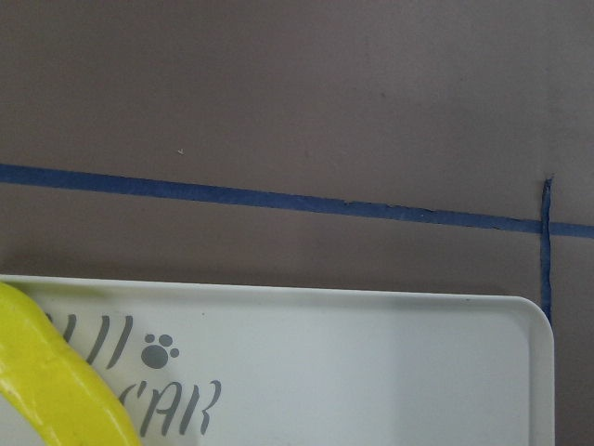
Query: Is the spot at x=381, y=405 in front of the spot at x=83, y=323, as seen from the camera? Return JSON.
Result: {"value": false}
Query: Is the spot at x=563, y=95 in front of the spot at x=24, y=99, as seen from the camera? Return JSON.
Result: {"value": false}
Query: what depth is the spot at x=74, y=230 at
I need it in mm. No need to be exact. Return JSON.
Result: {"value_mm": 234}
Query: What distance separates the spot at x=83, y=323 from the spot at x=24, y=99, in mm? No need to be exact. Return JSON.
Result: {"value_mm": 125}
Query: Estimate, in the real 3D scene, the distance from the spot at x=119, y=229 to the spot at x=563, y=95. I need it in mm. No need to be exact. Return JSON.
Result: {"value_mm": 350}
Query: From this vantage point, how far off is the spot at x=119, y=229, in mm? No need to be exact. Return JSON.
Result: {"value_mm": 241}
Query: What's the length of the vector from the spot at x=102, y=91 to the spot at x=381, y=405, in mm? No need to be exact. Return JSON.
Result: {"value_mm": 254}
Query: distance from camera to the spot at x=102, y=91, in mm? No need to be exact. Return JSON.
Result: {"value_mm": 246}
